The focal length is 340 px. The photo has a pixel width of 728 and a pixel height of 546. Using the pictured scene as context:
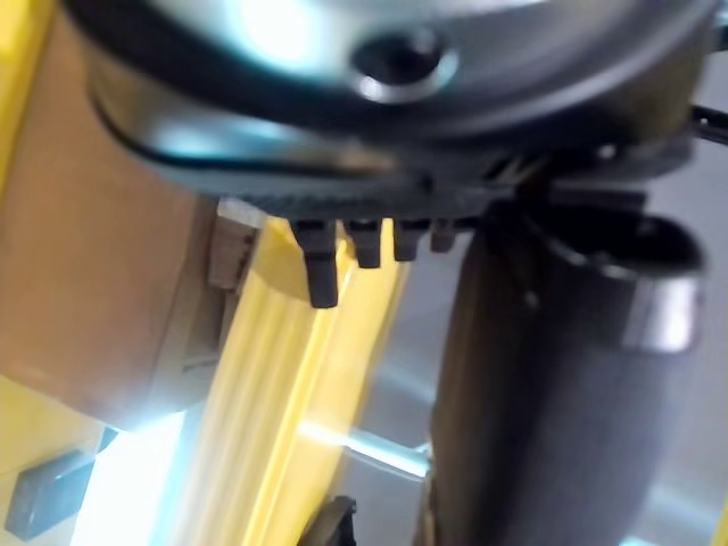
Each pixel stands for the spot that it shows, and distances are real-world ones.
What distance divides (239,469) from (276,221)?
12.5 centimetres

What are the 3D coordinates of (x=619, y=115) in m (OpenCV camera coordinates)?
(0.033, -0.024, 0.048)

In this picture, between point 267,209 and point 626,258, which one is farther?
point 267,209

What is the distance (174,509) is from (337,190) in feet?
0.765

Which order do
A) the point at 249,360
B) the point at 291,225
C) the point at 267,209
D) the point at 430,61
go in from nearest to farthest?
the point at 430,61
the point at 267,209
the point at 291,225
the point at 249,360

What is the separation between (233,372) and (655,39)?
0.175 meters

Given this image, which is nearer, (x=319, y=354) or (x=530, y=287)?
(x=530, y=287)

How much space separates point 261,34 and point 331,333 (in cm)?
14.2

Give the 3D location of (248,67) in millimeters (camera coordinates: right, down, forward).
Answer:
(-17, -29, 44)

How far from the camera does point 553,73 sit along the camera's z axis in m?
0.044

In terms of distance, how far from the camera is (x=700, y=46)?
45 millimetres

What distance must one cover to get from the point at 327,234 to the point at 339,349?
0.343ft

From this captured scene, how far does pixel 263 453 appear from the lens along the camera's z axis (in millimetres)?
168

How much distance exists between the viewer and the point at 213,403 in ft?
0.561

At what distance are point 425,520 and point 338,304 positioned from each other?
9.3cm

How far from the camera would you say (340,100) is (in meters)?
0.046

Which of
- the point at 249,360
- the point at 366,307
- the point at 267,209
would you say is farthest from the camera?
the point at 366,307

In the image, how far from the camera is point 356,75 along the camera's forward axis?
0.045 meters

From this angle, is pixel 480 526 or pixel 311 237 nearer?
pixel 480 526

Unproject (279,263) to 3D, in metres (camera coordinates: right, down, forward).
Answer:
(-0.045, -0.013, 0.152)

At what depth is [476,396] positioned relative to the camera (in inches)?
2.37

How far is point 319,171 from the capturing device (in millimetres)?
52

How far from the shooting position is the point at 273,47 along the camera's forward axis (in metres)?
0.043
